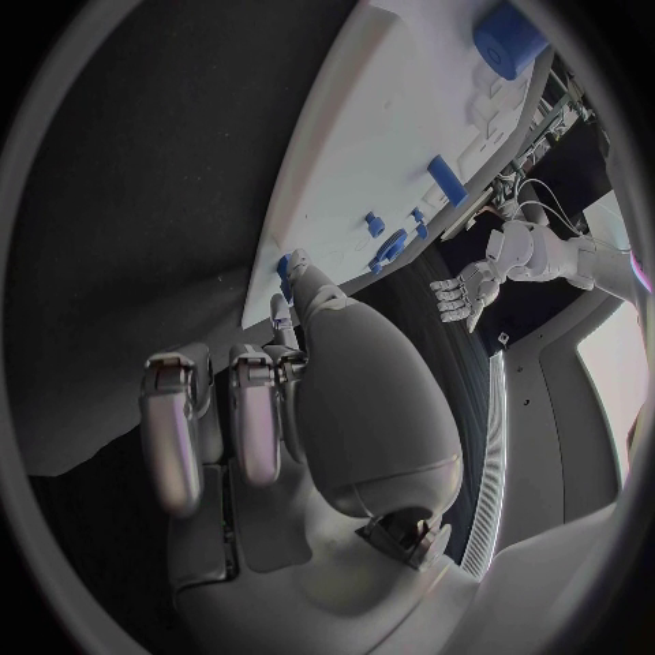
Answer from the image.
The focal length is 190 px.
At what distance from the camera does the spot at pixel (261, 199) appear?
Around 97 millimeters.

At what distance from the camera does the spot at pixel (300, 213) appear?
Around 94 millimeters.

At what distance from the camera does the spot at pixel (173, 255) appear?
Around 81 millimeters.

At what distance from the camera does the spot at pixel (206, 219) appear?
Around 81 millimeters.

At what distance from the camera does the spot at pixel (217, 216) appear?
Around 85 millimeters.

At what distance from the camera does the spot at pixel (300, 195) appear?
Around 85 millimeters.

